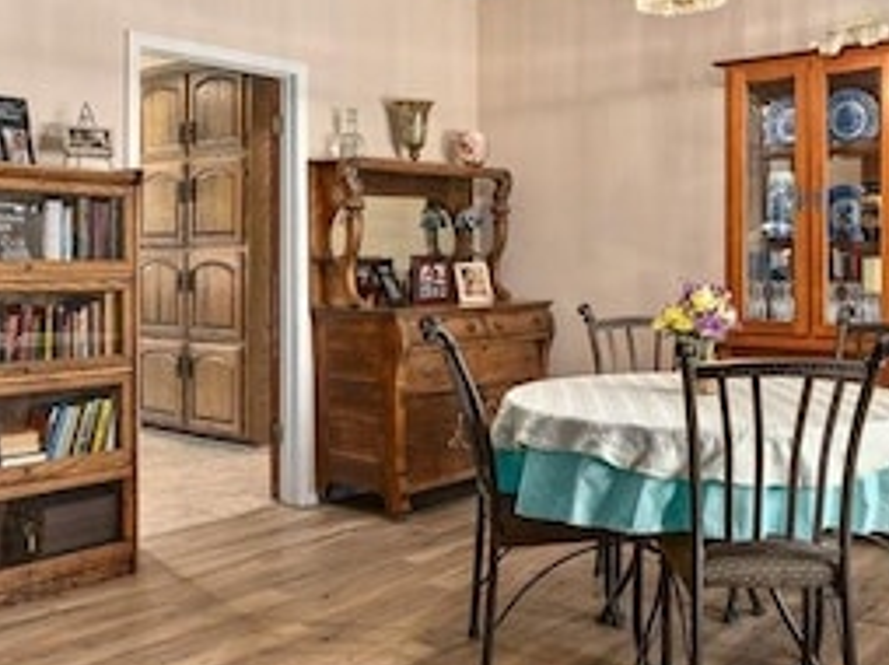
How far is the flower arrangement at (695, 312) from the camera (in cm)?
310.4
